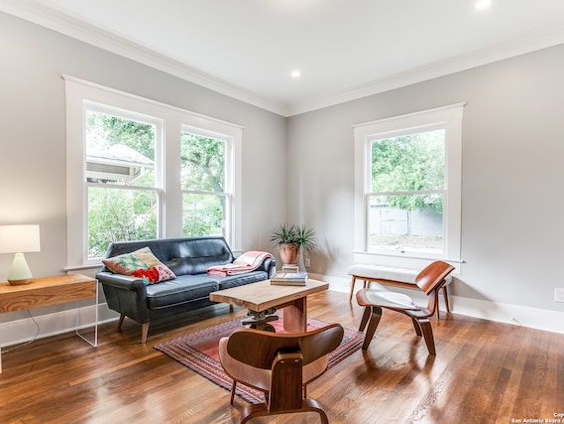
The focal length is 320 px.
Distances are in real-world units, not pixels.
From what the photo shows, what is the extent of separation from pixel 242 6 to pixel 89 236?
8.92ft

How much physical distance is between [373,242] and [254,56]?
2.95 meters

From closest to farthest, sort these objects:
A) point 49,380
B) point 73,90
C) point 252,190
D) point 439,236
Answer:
point 49,380
point 73,90
point 439,236
point 252,190

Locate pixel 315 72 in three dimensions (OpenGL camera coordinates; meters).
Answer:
(0.44, 1.83, -4.16)

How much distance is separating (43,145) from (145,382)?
234cm

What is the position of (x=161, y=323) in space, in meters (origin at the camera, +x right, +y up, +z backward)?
(-1.29, -1.18, -3.34)

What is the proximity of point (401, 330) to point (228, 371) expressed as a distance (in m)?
2.22

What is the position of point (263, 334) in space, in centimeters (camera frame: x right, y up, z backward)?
(-8, -48, -125)

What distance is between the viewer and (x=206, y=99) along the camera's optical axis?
170 inches

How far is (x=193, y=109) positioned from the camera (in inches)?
164

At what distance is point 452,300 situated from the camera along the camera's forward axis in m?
3.83

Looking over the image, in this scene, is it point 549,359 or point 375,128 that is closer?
point 549,359

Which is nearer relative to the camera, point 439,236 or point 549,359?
point 549,359

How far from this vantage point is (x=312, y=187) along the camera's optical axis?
204 inches

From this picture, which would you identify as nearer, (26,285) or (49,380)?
(49,380)

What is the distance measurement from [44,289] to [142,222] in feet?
4.45

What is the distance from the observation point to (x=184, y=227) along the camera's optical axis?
414 cm

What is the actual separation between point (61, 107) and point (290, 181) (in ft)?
11.1

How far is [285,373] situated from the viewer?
133 cm

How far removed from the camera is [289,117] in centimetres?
550

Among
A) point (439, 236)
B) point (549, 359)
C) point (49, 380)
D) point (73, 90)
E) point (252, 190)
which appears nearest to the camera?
point (49, 380)

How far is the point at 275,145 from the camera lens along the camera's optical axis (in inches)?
210

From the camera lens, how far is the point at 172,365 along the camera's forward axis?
7.85ft
